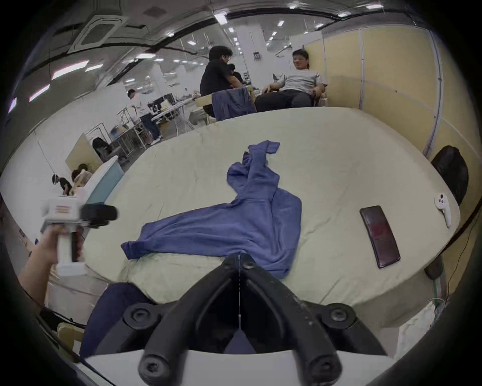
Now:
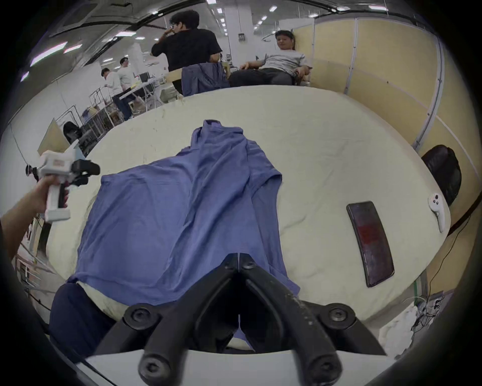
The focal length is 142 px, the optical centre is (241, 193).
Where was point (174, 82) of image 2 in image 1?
[204, 106]
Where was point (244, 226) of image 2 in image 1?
[287, 225]
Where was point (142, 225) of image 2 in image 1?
[205, 228]
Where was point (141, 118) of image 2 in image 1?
[178, 141]
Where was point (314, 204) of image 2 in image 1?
[335, 208]
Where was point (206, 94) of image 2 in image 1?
[238, 119]
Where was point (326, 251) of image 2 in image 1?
[345, 241]
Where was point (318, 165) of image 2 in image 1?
[337, 180]
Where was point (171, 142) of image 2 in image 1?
[217, 164]
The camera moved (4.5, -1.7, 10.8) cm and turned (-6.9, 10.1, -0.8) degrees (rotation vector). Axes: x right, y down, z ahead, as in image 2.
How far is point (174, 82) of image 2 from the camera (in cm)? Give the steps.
Same point in image 1: (204, 106)
Lens distortion: too large to triangulate
Estimated depth ≈ 89.5 cm
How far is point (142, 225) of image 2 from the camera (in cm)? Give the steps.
Same point in image 1: (205, 228)
Lens distortion: too large to triangulate
Estimated depth ≈ 24.3 cm
